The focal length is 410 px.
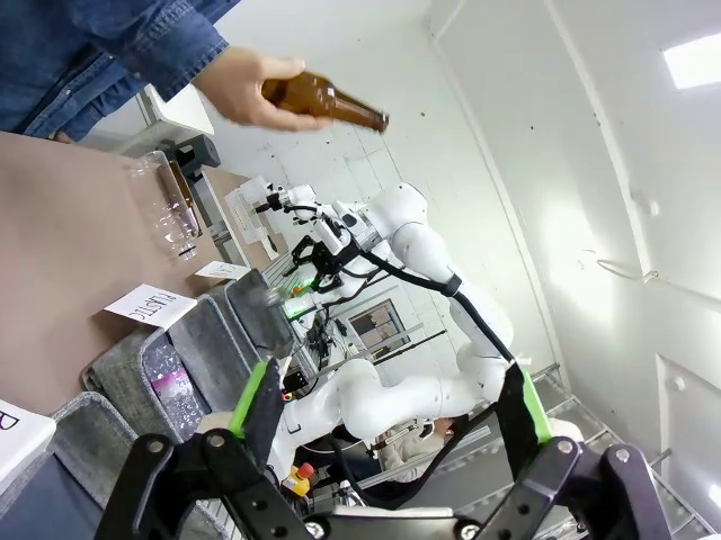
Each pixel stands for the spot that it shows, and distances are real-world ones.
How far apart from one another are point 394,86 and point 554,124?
5.667 feet

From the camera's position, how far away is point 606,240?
8.363 ft

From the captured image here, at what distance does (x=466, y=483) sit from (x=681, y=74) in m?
3.392

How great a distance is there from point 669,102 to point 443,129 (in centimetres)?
249.1

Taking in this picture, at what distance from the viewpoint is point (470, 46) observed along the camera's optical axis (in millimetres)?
3264

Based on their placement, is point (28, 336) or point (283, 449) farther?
point (283, 449)

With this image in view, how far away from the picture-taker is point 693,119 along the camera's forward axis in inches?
54.77

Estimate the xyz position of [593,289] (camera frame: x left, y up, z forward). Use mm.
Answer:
(-1879, -110, 2934)

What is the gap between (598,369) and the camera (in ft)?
10.416

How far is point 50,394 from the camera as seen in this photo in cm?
34.1

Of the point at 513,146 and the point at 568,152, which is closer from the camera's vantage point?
the point at 568,152

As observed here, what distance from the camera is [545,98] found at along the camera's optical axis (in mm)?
2587

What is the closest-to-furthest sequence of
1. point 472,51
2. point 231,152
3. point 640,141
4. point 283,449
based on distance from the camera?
point 283,449 → point 640,141 → point 472,51 → point 231,152

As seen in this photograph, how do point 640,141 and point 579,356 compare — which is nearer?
point 640,141

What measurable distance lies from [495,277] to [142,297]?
3.852 metres

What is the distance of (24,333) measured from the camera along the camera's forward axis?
0.337 meters

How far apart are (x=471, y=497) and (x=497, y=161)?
3.124 m

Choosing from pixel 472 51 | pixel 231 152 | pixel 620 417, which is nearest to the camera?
pixel 620 417

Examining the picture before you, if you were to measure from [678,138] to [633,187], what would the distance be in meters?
0.556

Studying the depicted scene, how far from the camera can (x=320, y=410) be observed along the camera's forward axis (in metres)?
0.947

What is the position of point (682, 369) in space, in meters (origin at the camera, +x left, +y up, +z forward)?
(-2.102, -0.611, 2.028)

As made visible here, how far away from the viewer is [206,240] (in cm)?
103.1

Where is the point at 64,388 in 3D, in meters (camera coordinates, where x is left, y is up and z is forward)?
(0.337, -0.129, 0.368)
